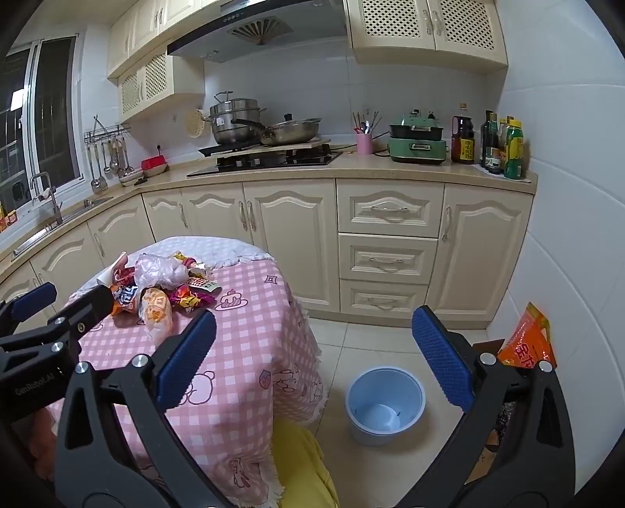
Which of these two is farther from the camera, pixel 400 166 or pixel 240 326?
pixel 400 166

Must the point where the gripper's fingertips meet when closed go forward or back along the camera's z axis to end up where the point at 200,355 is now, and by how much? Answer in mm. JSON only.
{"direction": "back", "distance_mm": 40}

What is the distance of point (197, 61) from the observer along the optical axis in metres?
1.200

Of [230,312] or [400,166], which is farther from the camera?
[400,166]

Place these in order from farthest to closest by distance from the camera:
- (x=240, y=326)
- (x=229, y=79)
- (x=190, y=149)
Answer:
(x=190, y=149) → (x=229, y=79) → (x=240, y=326)

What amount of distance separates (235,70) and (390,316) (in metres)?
1.757

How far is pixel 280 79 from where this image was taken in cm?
122.4

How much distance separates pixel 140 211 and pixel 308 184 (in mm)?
1109

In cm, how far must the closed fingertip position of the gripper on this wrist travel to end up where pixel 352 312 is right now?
108.8

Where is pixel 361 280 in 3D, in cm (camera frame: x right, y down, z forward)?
(20.6, 17.5, 104.6)

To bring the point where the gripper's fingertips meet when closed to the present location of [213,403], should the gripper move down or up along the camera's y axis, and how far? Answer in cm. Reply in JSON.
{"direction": "down", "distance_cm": 14.0}

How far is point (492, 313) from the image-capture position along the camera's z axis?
0.925 m

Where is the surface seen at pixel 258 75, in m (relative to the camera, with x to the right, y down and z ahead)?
(-0.355, -1.045, 1.240)

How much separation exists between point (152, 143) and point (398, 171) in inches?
81.19

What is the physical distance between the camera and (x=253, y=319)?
12.77 inches

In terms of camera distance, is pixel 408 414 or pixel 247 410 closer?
pixel 247 410

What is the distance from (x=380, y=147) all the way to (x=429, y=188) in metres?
0.553

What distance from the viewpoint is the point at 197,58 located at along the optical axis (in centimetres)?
118.8

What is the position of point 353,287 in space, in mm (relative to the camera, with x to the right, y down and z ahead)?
(178, 212, 1077)

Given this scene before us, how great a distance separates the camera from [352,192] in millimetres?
876

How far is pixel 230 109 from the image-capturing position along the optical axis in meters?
1.079

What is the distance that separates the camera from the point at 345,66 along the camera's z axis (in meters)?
1.101

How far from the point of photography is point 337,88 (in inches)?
46.34

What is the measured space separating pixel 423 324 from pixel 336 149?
52.55 inches

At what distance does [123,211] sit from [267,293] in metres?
1.299

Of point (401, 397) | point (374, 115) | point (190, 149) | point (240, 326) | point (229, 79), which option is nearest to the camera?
point (240, 326)

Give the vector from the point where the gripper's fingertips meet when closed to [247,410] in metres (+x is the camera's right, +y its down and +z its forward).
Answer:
(-0.076, 0.154, 0.085)
